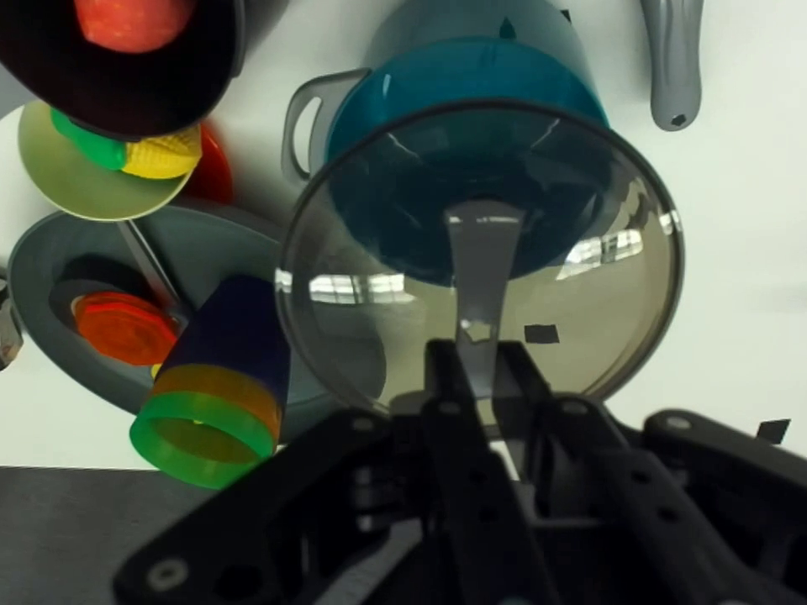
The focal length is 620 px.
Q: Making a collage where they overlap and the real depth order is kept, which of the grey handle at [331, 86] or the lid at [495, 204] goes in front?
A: The lid
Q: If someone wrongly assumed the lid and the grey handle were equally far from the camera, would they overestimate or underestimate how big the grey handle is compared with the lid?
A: Underestimate
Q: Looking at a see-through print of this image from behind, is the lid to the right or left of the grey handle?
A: Left
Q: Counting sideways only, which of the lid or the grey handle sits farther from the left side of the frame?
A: The lid
